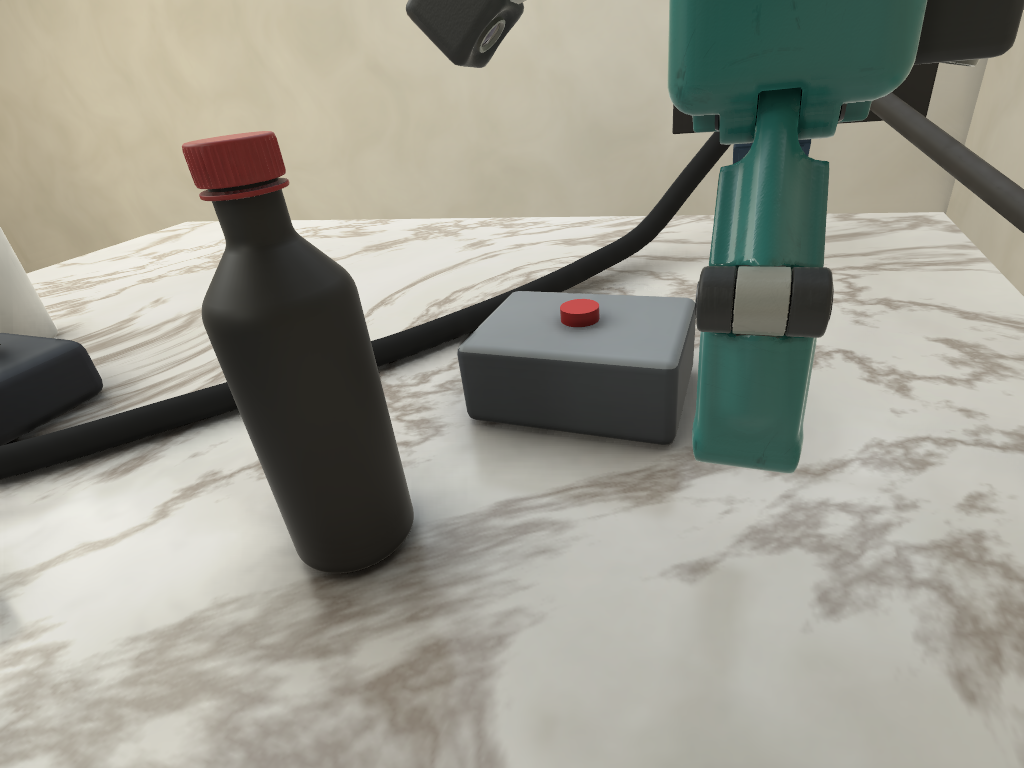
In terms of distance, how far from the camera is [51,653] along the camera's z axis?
0.220 meters

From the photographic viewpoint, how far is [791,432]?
136mm

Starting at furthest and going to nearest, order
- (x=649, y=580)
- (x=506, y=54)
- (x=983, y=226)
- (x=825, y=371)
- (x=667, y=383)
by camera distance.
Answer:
(x=506, y=54) > (x=983, y=226) > (x=825, y=371) > (x=667, y=383) > (x=649, y=580)

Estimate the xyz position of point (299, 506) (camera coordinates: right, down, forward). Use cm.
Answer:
(-8.3, 4.8, 21.9)

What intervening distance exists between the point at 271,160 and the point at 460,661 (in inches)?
7.05

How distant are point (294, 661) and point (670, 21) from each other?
0.232m

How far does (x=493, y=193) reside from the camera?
255.8 centimetres

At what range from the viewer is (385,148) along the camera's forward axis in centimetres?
264.4

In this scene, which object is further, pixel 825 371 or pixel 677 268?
pixel 677 268

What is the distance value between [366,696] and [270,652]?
0.045m

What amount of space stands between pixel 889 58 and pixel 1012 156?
1.909 metres

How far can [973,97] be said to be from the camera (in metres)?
1.801

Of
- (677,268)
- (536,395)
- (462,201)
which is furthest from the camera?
(462,201)

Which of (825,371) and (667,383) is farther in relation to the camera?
(825,371)

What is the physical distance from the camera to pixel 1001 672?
0.576ft

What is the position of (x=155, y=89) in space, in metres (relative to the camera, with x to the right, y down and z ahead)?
(-1.881, -1.554, 2.962)

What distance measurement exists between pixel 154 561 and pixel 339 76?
279.8 centimetres

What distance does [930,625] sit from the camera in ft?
0.629

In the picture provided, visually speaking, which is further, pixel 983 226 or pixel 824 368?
pixel 983 226

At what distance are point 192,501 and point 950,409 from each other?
0.400m

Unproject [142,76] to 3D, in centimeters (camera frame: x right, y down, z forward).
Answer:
(-194.3, -161.7, 295.1)

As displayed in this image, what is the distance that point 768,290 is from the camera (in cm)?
11.7

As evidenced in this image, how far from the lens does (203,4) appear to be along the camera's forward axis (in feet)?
8.599
